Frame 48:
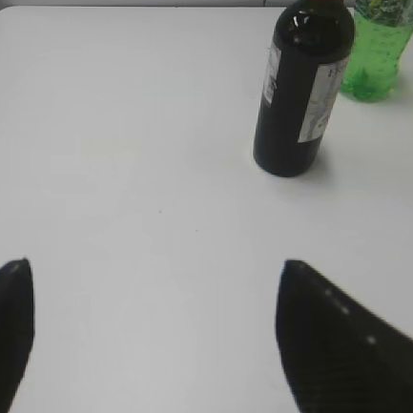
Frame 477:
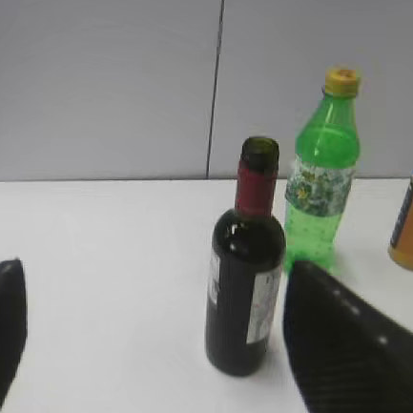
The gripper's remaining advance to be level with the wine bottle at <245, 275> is 21 cm.
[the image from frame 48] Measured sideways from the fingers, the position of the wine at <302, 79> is 11 cm right.
